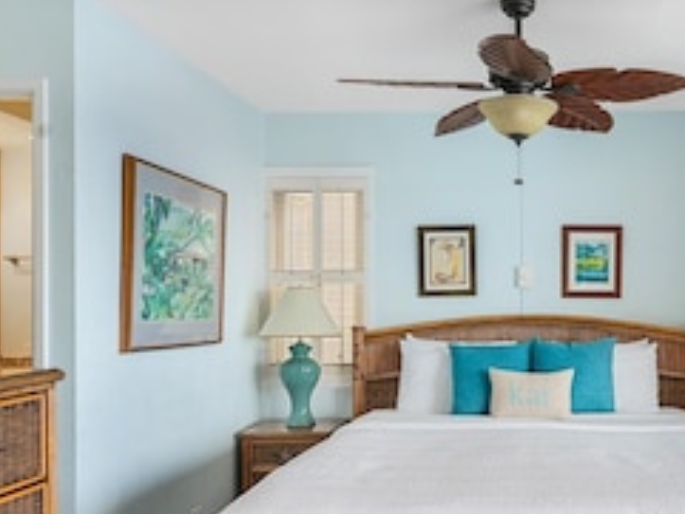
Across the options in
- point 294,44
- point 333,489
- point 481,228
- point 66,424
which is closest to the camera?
point 333,489

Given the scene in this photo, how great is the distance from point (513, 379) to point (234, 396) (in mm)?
1637

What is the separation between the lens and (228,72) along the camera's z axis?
4.66m

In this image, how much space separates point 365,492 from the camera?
2849 mm

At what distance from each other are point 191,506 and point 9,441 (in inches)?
101

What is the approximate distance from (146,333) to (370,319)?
1.68m

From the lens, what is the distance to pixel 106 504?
142 inches

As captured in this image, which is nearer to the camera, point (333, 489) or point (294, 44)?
point (333, 489)

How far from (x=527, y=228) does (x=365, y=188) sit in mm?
1032

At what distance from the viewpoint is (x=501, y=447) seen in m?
3.54

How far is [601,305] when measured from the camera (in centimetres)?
497

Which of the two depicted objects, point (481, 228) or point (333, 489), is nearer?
point (333, 489)

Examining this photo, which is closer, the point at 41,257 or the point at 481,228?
the point at 41,257

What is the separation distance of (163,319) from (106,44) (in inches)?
47.5

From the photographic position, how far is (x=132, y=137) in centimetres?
394

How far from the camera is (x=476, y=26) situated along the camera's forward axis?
11.9 feet

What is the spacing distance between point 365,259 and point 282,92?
1.10 meters

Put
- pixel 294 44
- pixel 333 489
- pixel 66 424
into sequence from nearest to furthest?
pixel 333 489
pixel 66 424
pixel 294 44

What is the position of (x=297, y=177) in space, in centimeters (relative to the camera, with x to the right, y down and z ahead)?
(-24, -49, 550)

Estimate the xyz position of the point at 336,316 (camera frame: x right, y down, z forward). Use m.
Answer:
(0.00, 0.38, 5.39)

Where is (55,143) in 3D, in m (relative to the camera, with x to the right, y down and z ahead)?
(-1.03, -0.42, 3.52)

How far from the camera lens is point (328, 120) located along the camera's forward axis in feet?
18.0

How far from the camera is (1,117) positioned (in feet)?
17.9
